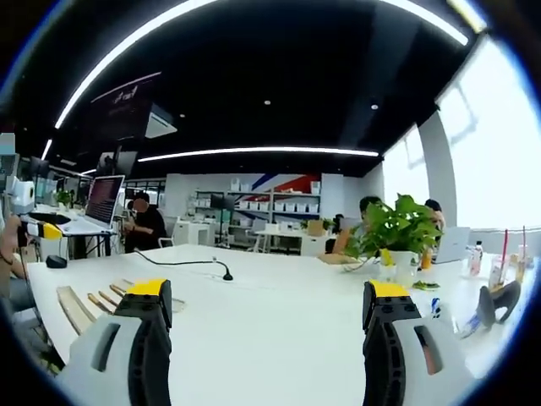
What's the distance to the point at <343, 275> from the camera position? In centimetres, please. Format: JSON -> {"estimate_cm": 68.9}
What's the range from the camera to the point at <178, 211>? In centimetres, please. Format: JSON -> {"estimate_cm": 519.7}
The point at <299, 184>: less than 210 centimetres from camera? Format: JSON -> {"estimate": false}
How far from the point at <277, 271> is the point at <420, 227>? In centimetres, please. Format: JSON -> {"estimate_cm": 63.2}
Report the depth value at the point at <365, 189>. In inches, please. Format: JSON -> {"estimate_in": 183.8}
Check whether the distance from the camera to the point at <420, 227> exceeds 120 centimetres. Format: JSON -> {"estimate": false}
